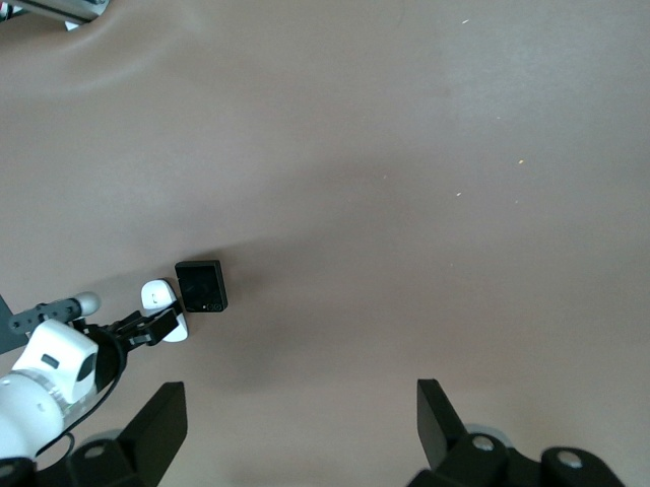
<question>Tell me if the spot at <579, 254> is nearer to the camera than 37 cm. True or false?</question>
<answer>false</answer>
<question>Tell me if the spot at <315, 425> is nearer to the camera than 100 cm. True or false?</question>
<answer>true</answer>
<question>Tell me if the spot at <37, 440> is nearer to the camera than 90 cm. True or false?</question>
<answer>true</answer>
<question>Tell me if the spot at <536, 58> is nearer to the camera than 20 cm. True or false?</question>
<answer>false</answer>
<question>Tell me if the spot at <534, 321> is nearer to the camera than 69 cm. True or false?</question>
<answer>true</answer>
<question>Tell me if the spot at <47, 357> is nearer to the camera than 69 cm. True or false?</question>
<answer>true</answer>
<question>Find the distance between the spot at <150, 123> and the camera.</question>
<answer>57.0 cm</answer>
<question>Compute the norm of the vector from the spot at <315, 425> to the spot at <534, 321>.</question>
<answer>39.1 cm</answer>
